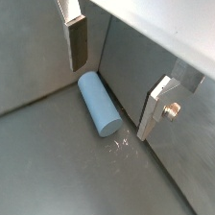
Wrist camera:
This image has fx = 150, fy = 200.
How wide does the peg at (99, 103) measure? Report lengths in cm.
approximately 4.1 cm
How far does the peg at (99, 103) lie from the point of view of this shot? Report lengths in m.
approximately 0.256 m
